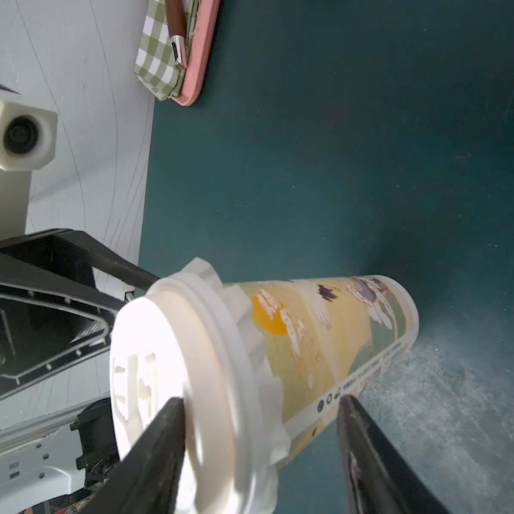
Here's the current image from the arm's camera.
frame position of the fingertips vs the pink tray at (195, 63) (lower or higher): lower
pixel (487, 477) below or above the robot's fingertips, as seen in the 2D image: below
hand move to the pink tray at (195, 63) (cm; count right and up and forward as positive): -8.2, +12.9, +39.9
